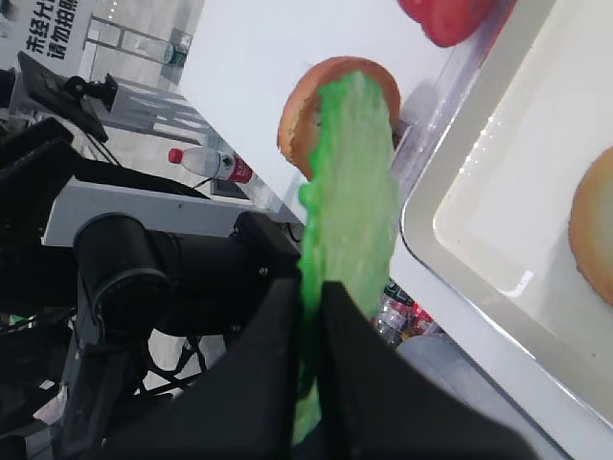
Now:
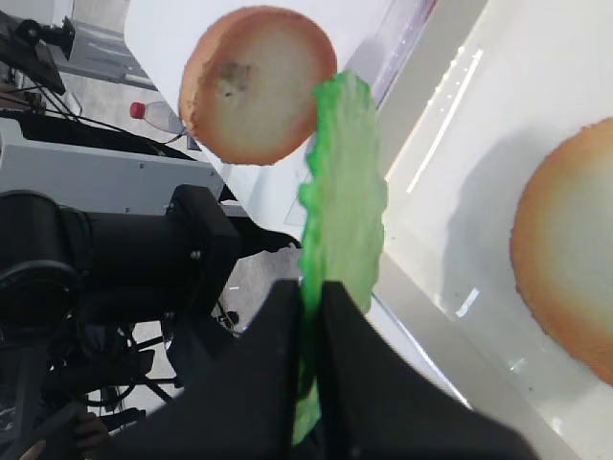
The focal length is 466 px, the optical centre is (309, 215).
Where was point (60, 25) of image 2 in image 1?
[103, 81]
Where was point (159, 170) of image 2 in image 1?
[195, 209]
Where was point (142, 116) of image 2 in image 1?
[179, 161]
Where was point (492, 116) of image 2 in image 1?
[542, 135]
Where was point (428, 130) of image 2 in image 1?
[485, 150]
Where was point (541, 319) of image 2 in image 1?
[600, 290]
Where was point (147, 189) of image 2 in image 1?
[183, 228]
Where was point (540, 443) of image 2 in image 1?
[605, 395]
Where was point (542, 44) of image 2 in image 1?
[580, 78]
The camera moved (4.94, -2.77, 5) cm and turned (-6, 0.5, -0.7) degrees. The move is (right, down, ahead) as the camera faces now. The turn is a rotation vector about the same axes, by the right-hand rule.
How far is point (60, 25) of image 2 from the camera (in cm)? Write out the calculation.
In image 1: (103, 81)
Lens distortion: small
Corrected for the turn = (103, 81) rotated by (6, -0.5, 0.7) degrees = (92, 23)
Disparity in x = 92 - 60 = 32 px
Pixels from centre = 92 - 309 = -217 px
Depth = (focal length * move right - pixels from centre * move ahead) / disparity = (466 * 4.94 - (-217) * 5) / 32 = (2302.04 - (-1085)) / 32 = 3387.04 / 32 = 105.8 cm
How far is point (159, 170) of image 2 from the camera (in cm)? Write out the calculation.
In image 1: (195, 209)
Lens distortion: small
Corrected for the turn = (195, 209) rotated by (6, -0.5, 0.7) degrees = (190, 158)
Disparity in x = 190 - 159 = 31 px
Pixels from centre = 190 - 309 = -119 px
Depth = (focal length * move right - pixels from centre * move ahead) / disparity = (466 * 4.94 - (-119) * 5) / 31 = (2302.04 - (-595)) / 31 = 2897.04 / 31 = 93.5 cm
